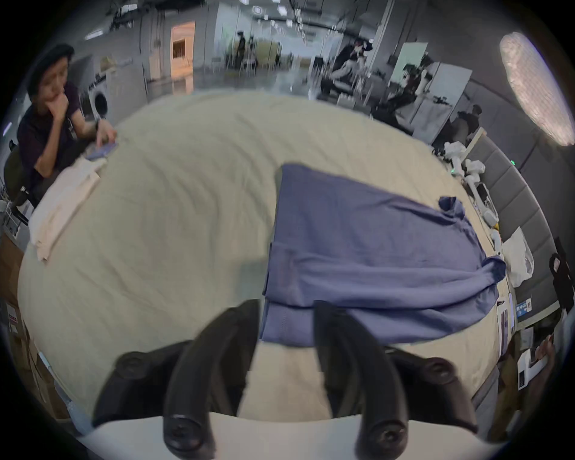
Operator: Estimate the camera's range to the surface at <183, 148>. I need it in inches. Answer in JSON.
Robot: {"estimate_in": 11.8}
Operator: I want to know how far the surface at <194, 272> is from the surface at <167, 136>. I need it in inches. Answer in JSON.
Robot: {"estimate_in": 15.2}
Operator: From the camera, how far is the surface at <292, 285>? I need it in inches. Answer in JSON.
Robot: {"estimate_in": 7.2}
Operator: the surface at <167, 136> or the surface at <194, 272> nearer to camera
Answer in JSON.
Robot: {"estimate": "surface at <194, 272>"}
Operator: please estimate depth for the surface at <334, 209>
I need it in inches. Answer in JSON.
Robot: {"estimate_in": 10.4}
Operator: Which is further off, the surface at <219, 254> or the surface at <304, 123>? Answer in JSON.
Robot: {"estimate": "surface at <304, 123>"}
